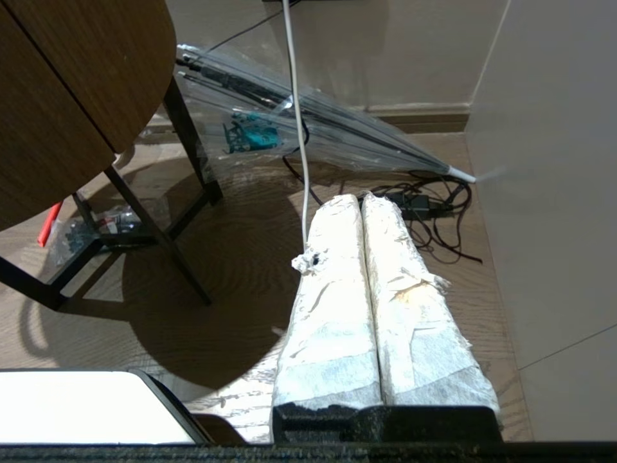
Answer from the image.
(1) Tell me the distance from the camera to the surface at 234,352. I need it in cm.
Solution: 70.3 centimeters
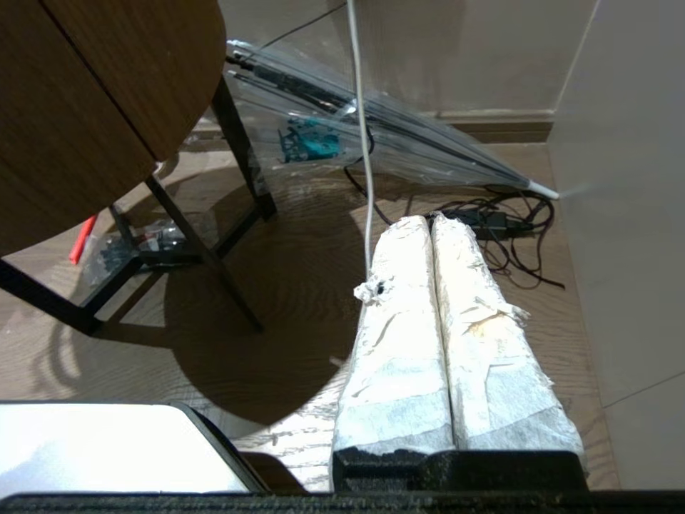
(2) Tell me the distance from the camera to the surface at 547,152. I need it in cm.
Solution: 84.0 centimeters
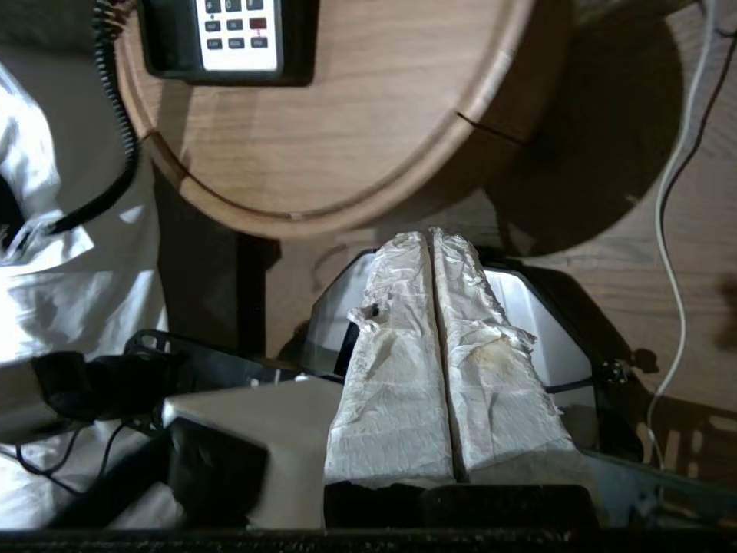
(3) Tell me the distance from the camera to the surface at 120,296. I need it in cm.
Solution: 84.1 centimeters
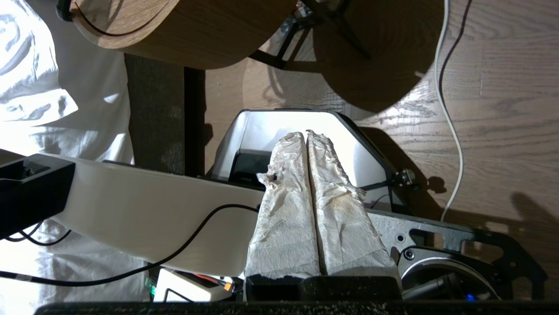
(4) Tell me the distance from the camera to the wooden floor at pixel 502,110. I need it in cm.
Solution: 60.7 centimeters
